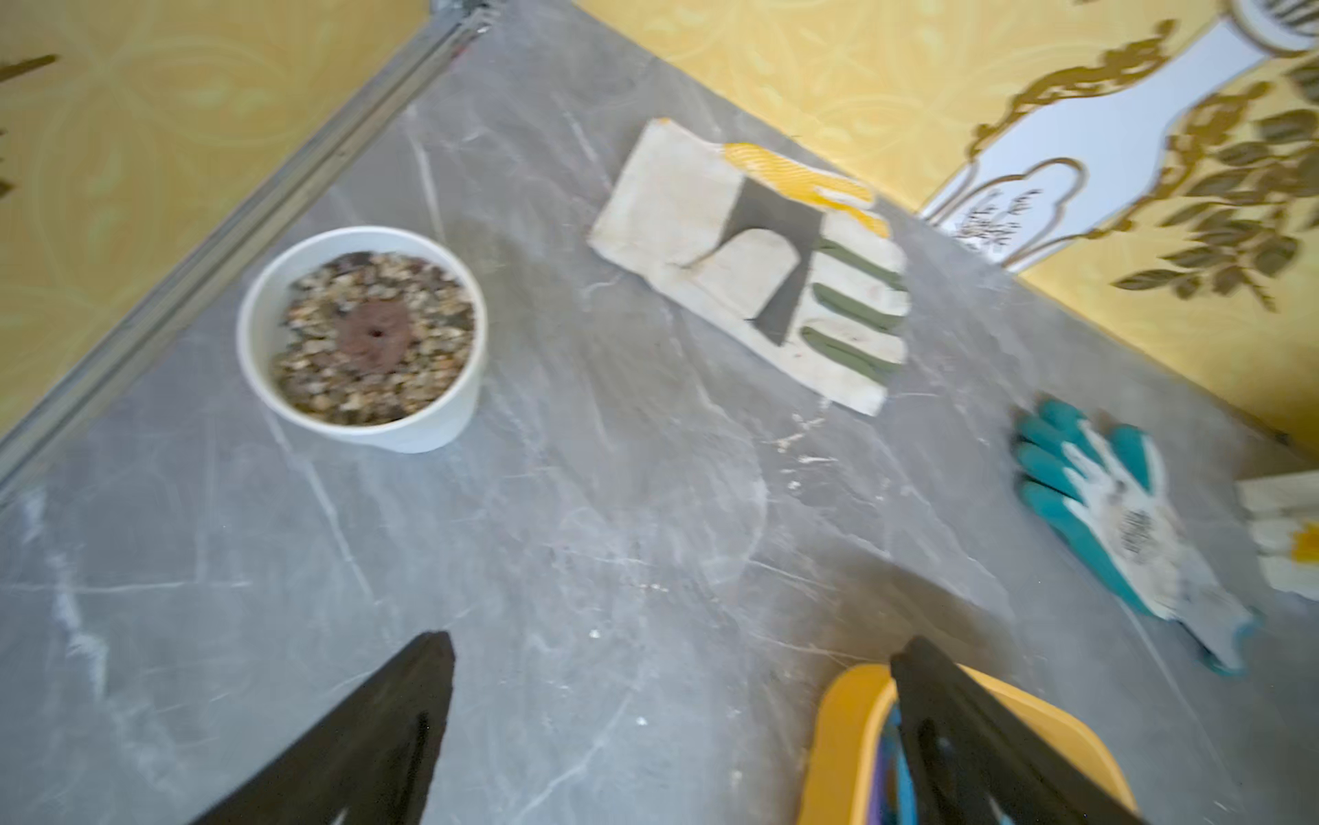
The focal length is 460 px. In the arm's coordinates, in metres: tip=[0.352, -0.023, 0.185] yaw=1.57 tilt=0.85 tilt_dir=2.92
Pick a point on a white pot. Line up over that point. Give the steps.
White pot: pixel (455, 408)
Where the gripper would land: (583, 609)
Offset right in the picture ≈ -0.071 m
Offset up in the picture ≈ 0.085 m
Picture right, in the arm's axes = (cos(yaw), sin(yaw)) = (cos(1.57), sin(1.57)) = (0.001, 1.000)
Picture up, in the arm's axes = (-sin(yaw), cos(yaw)) = (-1.000, 0.001)
Move = offset right · picture right + offset up · picture up = -0.071 · (0.001, 1.000) + 0.085 · (-1.000, 0.001) = (-0.085, -0.071) m
New position = tip + move = (0.352, -0.023) + (-0.085, -0.071) = (0.267, -0.094) m
Length of the move = √((-0.085)² + (-0.071)²) = 0.111 m
Lined up before moving (within 0.02 m)? 0.111 ≥ 0.02, so no
